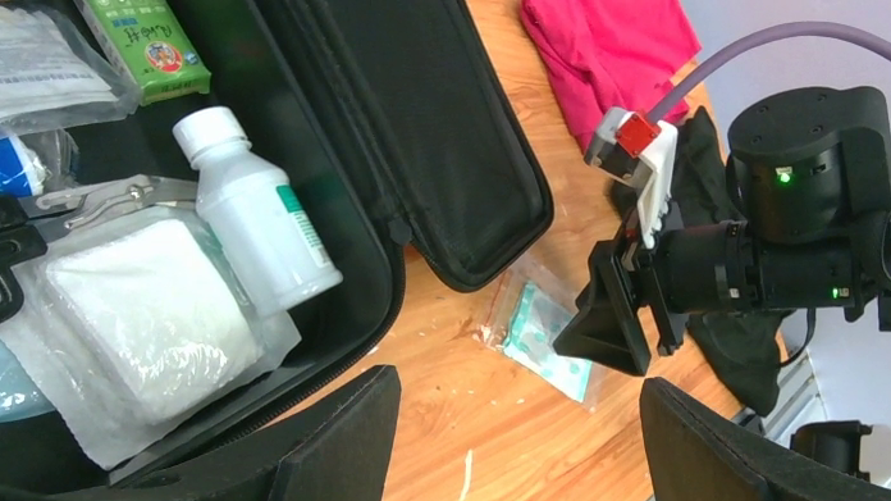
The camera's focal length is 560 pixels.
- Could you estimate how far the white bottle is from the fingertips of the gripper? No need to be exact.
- 18 cm
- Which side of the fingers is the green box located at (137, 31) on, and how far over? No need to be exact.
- 18 cm left
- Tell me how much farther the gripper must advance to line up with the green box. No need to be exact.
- 18 cm
